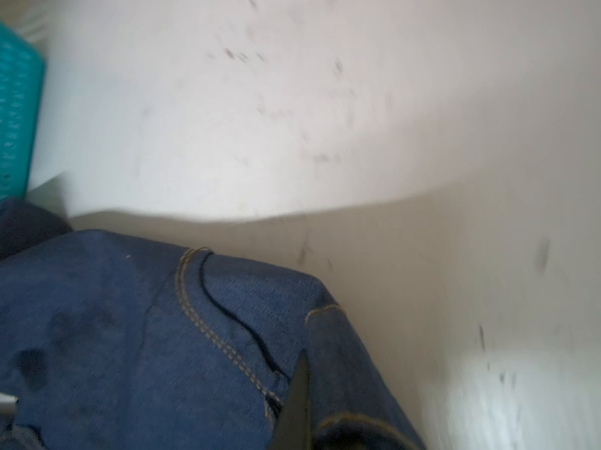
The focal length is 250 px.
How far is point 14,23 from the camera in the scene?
1.186ft

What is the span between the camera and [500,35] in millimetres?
118

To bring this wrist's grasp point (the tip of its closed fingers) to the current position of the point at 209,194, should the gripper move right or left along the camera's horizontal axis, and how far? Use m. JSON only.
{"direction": "left", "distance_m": 0.071}

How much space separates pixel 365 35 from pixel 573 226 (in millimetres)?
141

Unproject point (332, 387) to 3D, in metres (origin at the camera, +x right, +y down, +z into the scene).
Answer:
(0.009, 0.043, 0.072)

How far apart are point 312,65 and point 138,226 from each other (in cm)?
18.3

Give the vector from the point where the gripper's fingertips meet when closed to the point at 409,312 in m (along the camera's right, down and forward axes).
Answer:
(0.052, -0.007, 0.032)

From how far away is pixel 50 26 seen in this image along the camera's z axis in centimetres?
31.7

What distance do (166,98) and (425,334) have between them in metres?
0.250

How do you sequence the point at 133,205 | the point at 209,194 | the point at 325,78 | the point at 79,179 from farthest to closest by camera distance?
the point at 79,179 > the point at 133,205 > the point at 209,194 > the point at 325,78

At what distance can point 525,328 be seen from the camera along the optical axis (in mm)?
107

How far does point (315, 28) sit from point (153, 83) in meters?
0.154

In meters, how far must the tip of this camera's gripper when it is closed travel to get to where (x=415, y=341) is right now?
0.062

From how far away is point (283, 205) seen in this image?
0.162 metres

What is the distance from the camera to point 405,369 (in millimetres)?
127

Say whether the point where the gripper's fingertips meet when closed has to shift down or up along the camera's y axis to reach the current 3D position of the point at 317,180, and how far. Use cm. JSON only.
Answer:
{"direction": "up", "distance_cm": 7.4}

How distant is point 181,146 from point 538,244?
0.234 m

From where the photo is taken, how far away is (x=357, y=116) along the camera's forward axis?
0.478ft

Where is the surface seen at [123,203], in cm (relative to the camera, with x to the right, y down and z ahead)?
(-15.4, -1.8, 23.0)

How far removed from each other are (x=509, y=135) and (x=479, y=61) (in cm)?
3.9

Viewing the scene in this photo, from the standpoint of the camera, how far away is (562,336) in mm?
102

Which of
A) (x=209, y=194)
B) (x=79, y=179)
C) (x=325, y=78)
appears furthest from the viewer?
(x=79, y=179)

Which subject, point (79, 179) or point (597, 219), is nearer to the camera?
point (597, 219)

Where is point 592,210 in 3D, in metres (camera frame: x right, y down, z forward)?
(0.124, -0.006, 0.100)

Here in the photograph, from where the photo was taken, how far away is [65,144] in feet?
0.920

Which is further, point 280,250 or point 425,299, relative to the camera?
point 280,250

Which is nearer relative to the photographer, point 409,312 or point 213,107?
point 409,312
